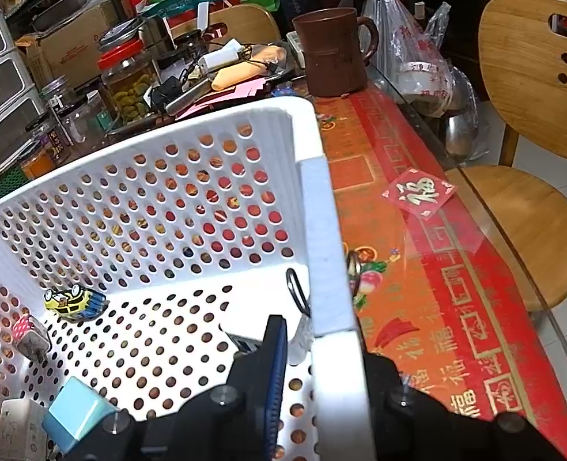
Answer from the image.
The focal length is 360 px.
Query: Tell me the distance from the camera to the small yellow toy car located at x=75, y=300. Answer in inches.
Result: 9.8
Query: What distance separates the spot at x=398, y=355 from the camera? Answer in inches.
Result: 7.5
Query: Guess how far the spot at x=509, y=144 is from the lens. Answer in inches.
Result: 30.2
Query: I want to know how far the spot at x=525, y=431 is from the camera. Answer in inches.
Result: 2.2
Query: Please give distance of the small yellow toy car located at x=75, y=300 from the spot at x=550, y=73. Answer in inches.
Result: 35.0
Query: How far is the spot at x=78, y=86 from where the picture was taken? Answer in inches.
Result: 35.0
